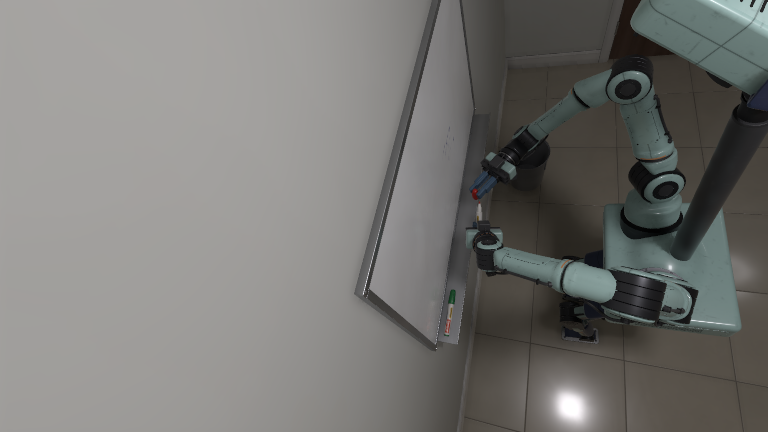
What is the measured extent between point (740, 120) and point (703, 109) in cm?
205.7

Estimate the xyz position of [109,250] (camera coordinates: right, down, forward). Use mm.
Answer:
(-166, 21, 220)

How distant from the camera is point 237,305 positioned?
322mm

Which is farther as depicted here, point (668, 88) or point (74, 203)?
point (668, 88)

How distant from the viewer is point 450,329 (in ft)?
3.455

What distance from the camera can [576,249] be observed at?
196.5 cm

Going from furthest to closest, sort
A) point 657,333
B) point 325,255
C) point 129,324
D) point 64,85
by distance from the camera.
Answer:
point 657,333
point 325,255
point 129,324
point 64,85

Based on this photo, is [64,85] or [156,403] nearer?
[64,85]

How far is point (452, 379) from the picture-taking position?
56.90 inches

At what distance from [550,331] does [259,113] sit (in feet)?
6.213

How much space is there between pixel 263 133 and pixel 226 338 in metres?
0.185

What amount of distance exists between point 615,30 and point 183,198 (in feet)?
9.151

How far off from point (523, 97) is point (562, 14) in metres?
0.524

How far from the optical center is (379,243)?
580 millimetres

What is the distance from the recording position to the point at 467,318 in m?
1.727

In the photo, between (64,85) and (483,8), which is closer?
(64,85)

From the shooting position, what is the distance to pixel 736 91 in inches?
82.44

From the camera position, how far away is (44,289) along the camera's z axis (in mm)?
191

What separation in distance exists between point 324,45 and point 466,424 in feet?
6.078

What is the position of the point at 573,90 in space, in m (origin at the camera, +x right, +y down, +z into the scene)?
(0.493, -0.327, 0.946)

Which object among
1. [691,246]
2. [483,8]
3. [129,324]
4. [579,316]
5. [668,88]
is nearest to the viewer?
[129,324]

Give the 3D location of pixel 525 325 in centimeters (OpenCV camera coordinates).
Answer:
(72.8, 56.4, 187.1)

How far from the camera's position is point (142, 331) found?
243 millimetres
